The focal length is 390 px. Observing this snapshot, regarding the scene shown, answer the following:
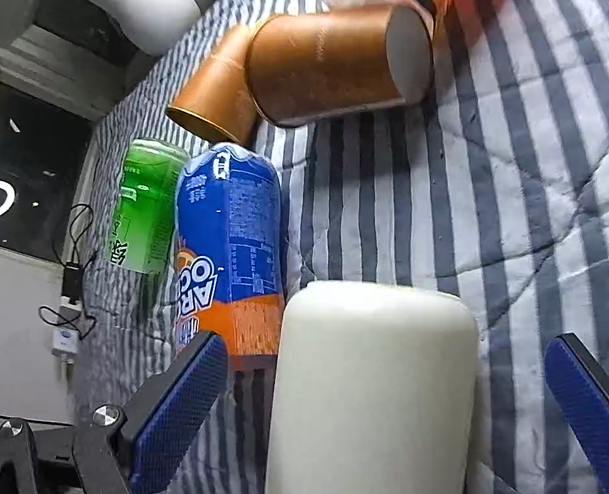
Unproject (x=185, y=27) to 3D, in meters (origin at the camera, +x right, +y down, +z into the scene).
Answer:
(-0.204, -0.335, 0.527)

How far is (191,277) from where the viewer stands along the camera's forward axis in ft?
0.654

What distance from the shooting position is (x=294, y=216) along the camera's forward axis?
244 millimetres

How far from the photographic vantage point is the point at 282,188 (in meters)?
0.260

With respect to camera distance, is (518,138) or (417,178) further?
(417,178)

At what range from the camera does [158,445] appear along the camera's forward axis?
0.080 meters

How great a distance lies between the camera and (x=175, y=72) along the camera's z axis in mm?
515

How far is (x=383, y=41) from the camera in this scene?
15.3 cm

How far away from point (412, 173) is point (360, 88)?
0.164ft

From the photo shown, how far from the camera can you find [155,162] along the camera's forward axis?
1.092 ft

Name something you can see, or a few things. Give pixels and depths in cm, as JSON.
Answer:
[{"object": "blue-orange cup", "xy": [232, 240], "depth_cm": 20.3}, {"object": "white cup", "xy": [371, 442], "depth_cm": 10.5}]

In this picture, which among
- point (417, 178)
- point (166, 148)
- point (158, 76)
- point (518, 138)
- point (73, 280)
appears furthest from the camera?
point (73, 280)

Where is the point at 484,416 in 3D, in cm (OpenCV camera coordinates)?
(7.0, 7.1, 13.6)

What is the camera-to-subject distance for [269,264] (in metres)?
0.212

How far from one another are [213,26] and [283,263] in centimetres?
39.2

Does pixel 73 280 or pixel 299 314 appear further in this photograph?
pixel 73 280

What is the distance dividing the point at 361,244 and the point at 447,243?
49mm

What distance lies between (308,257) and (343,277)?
30 mm
